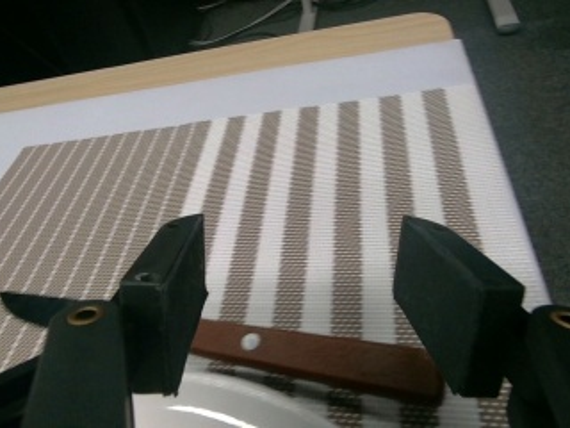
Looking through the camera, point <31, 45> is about 129.9 cm away.
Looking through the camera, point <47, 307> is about 17.6 cm away.
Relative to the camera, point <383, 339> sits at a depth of 14.0 cm.
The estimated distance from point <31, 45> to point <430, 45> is 152.0 cm.
